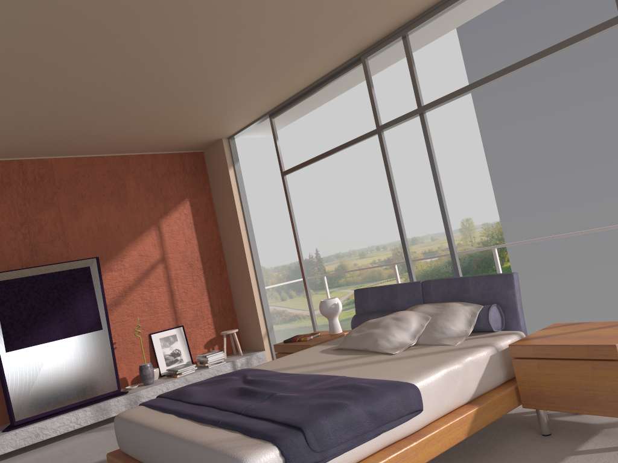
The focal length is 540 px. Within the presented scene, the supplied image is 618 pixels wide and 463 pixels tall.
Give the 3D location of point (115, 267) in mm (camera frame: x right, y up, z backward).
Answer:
(-2397, -452, -6632)

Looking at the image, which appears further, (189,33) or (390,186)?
(390,186)

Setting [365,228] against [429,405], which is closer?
[429,405]

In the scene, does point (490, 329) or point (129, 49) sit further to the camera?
point (129, 49)

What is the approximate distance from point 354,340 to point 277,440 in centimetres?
180

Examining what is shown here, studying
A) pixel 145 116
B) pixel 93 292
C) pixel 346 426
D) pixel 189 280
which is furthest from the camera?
pixel 189 280

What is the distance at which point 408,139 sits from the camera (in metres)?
24.1

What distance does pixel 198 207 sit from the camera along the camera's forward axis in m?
7.45

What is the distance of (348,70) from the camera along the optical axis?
535 centimetres

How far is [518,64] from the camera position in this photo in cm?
392

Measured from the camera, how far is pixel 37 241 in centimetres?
616

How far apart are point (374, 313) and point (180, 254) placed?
3.45 meters

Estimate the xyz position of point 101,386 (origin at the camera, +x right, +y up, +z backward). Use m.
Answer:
(-2.27, -1.70, -5.85)

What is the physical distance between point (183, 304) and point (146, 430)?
405cm

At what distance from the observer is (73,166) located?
21.4 feet

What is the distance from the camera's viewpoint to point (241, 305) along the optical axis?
290 inches

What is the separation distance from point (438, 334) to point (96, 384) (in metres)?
3.97

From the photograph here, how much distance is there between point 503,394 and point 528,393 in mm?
148

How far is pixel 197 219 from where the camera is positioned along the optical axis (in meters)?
7.40

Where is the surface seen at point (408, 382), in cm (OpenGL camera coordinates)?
(53, -81, -288)

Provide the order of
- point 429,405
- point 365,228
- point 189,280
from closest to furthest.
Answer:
point 429,405 < point 189,280 < point 365,228

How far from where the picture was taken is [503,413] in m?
3.16

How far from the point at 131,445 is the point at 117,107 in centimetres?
327
